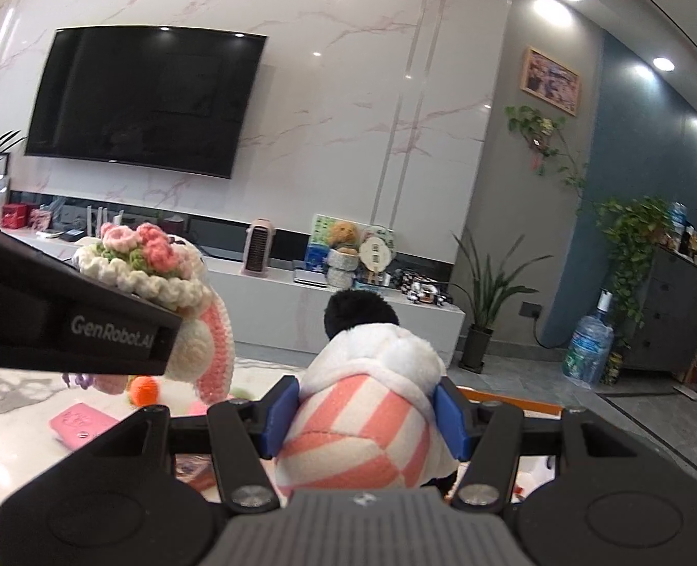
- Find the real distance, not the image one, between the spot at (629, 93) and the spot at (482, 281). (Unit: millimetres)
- 1838 mm
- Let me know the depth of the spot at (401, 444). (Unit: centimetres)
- 10.3 cm
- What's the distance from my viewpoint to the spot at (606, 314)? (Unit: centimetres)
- 197.8 cm
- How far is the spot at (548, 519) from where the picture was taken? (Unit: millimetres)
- 49 mm
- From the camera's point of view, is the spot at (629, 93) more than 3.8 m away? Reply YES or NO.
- NO
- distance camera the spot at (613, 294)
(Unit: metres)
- 2.107 m
